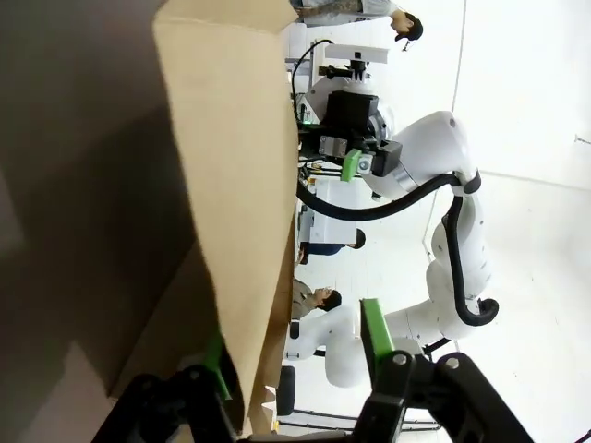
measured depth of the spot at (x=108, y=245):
6.3 inches
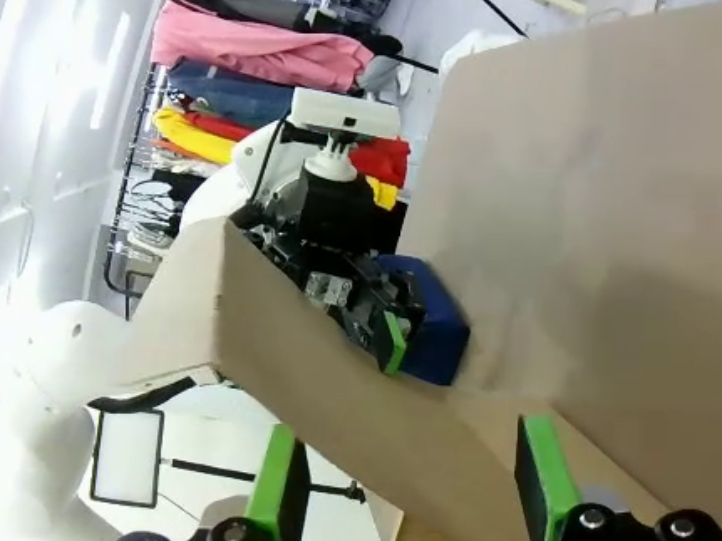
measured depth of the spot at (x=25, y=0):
111.7 inches
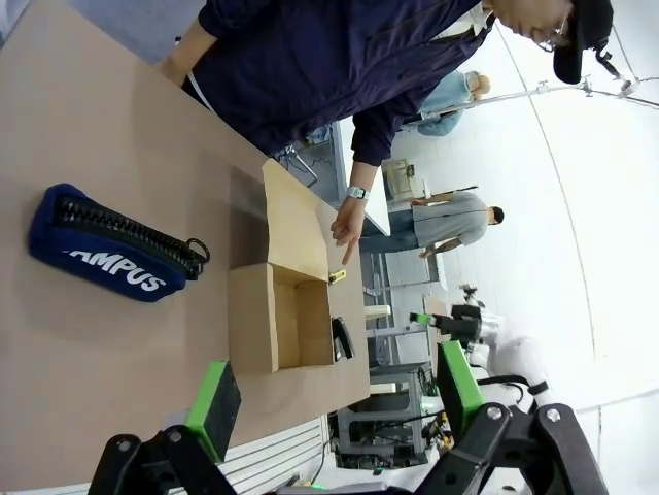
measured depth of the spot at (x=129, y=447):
3.4 inches
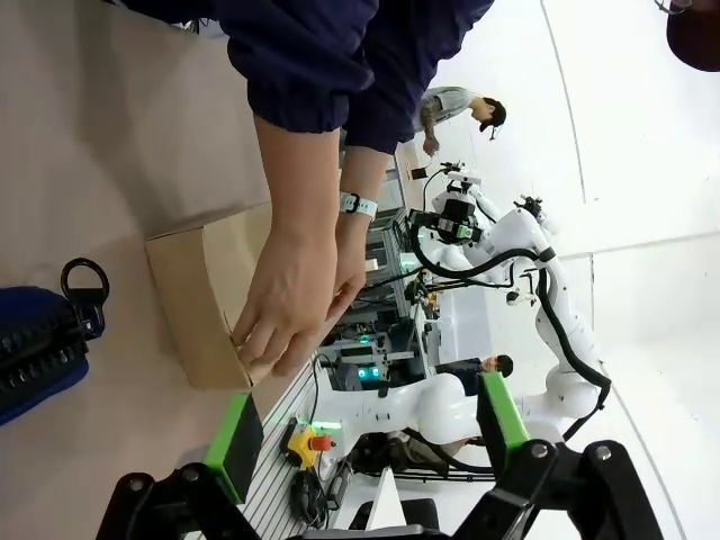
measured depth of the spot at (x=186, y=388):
16.9 inches
